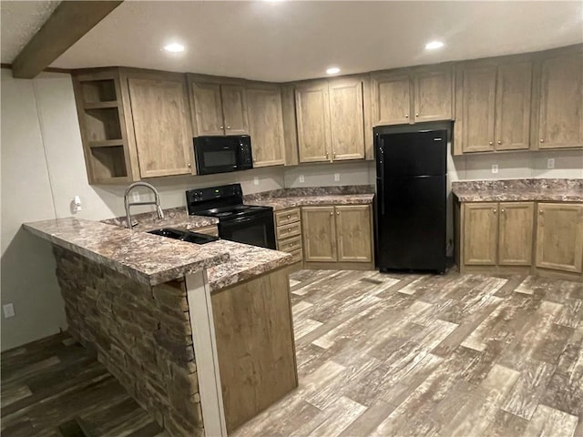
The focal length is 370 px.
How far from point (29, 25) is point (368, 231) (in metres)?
3.56

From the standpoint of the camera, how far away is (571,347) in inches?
102

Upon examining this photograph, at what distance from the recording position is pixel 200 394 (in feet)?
5.76

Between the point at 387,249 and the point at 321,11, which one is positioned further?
the point at 387,249

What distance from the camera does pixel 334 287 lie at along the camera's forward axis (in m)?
4.04

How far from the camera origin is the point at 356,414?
2090mm

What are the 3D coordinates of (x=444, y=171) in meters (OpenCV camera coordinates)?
(1.63, -0.50, 3.91)

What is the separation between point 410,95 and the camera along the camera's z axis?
4215 mm

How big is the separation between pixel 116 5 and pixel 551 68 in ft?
13.1

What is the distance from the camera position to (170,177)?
13.1ft

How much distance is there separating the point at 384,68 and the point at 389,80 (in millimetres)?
146

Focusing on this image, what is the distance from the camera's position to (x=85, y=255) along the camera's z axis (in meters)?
1.95

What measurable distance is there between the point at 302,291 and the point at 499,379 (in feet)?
6.75

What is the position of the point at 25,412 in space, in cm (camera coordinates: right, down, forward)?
(-168, 123, 232)

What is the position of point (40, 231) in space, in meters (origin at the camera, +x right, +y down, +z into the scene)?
(-1.83, 0.10, 2.69)

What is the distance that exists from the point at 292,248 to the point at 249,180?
3.48 ft

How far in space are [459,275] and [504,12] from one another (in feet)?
8.65

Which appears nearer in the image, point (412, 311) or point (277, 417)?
point (277, 417)

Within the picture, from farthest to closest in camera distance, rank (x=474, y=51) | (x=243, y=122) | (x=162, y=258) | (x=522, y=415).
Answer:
(x=243, y=122)
(x=474, y=51)
(x=522, y=415)
(x=162, y=258)

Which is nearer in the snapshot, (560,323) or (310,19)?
(310,19)

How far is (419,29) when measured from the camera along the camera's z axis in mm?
2768

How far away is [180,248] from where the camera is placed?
72.7 inches

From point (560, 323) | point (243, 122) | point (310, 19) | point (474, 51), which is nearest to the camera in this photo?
point (310, 19)
